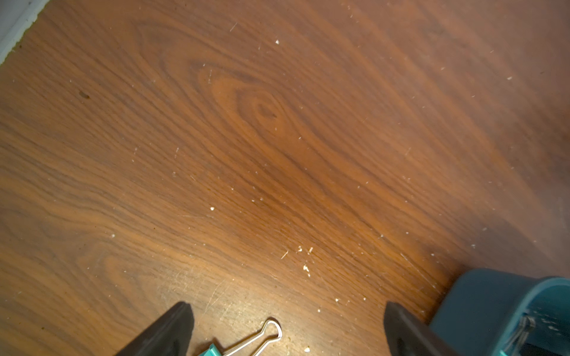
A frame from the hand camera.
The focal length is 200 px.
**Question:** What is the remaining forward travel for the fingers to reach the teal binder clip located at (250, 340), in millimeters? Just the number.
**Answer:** 45

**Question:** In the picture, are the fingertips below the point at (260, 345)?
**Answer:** no

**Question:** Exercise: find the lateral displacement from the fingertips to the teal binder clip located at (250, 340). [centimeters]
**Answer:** left 3.2

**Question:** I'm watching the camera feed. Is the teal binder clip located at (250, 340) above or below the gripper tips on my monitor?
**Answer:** below

